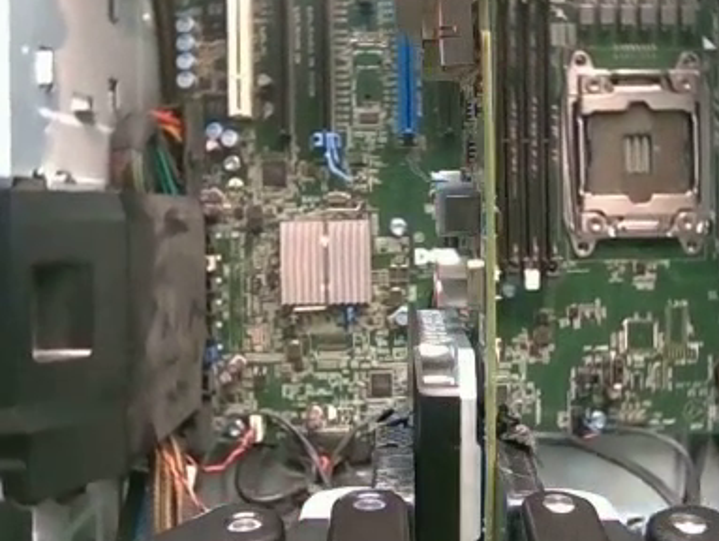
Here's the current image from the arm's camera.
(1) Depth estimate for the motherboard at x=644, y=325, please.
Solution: 368 mm.
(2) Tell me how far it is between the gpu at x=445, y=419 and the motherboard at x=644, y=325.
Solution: 276 mm.
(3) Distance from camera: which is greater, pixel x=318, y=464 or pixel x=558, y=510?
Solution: Pixel x=318, y=464.
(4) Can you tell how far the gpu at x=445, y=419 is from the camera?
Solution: 125 mm.
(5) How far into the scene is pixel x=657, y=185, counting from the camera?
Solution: 360 mm.
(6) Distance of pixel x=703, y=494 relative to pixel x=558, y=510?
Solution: 334 mm.
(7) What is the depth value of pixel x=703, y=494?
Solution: 390 mm.
